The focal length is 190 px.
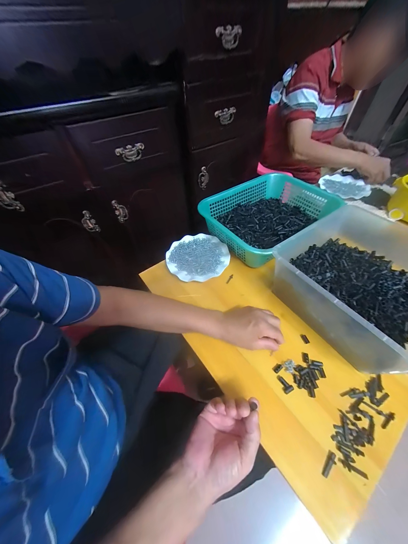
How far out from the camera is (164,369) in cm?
47.3

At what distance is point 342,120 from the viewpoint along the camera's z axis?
93.3 centimetres

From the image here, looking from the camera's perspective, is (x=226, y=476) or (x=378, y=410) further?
(x=378, y=410)

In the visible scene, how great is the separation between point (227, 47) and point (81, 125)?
0.47 meters

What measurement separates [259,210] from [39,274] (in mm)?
611

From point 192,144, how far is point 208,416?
0.77 meters

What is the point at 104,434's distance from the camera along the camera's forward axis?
0.30 m

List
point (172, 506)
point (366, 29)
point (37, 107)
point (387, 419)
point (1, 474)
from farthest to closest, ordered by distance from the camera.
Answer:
1. point (366, 29)
2. point (37, 107)
3. point (387, 419)
4. point (172, 506)
5. point (1, 474)

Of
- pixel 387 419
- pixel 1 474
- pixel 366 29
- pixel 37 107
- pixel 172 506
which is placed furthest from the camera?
pixel 366 29

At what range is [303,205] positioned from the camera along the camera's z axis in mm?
673

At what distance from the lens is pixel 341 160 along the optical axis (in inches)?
32.01

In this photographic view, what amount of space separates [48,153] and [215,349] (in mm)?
640

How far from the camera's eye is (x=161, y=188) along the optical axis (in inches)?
28.60

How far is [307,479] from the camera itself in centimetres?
28.7

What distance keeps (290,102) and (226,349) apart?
40.35 inches

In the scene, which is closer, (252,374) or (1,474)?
(1,474)

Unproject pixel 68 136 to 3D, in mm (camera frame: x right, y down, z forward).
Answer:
(-348, -348, 480)

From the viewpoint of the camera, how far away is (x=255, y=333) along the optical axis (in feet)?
1.20

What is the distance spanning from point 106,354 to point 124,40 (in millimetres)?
645

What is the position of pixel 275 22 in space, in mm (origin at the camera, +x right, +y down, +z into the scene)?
(227, -798, 599)

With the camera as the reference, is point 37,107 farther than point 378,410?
Yes

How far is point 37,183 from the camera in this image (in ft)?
1.66

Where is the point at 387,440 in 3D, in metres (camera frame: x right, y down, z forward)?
(0.301, 0.275, 0.306)
